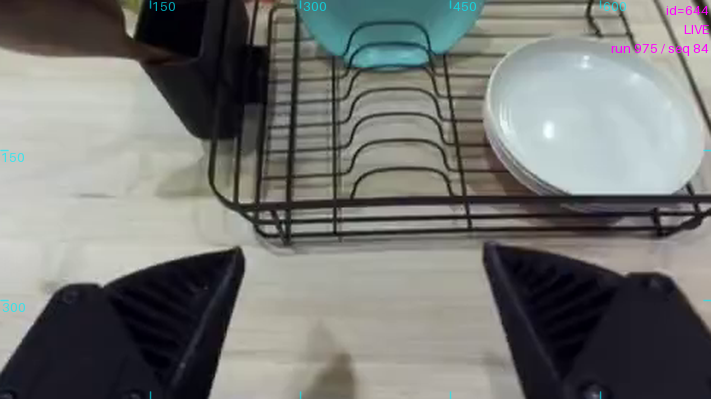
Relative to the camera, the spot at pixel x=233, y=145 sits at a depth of 19.4 inches.
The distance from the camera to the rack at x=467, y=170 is 18.8 inches.
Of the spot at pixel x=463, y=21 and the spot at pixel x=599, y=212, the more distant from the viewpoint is the spot at pixel x=463, y=21.
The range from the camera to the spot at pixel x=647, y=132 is 17.6 inches.
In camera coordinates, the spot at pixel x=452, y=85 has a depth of 20.8 inches.
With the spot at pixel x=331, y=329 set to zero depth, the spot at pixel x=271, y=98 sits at 4.3 inches.
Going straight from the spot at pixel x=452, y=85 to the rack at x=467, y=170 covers 4.0 inches.
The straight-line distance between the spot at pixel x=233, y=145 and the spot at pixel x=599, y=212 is 12.6 inches.
